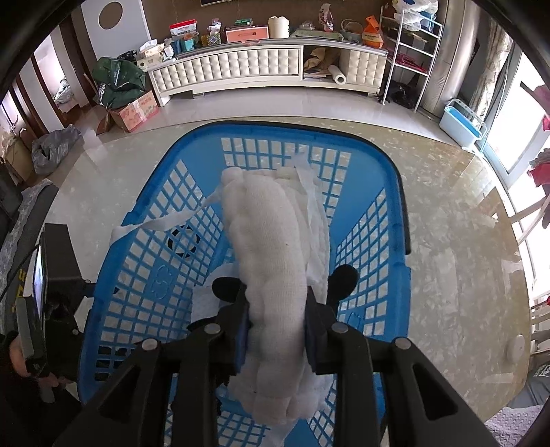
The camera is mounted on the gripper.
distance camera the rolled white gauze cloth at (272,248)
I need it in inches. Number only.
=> 4.1
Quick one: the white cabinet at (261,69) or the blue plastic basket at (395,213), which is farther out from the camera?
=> white cabinet
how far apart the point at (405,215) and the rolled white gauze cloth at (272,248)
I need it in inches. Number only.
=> 3.2
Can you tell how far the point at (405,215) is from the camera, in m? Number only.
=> 0.107
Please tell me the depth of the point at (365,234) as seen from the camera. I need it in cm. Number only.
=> 15.2
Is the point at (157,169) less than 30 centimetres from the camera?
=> yes
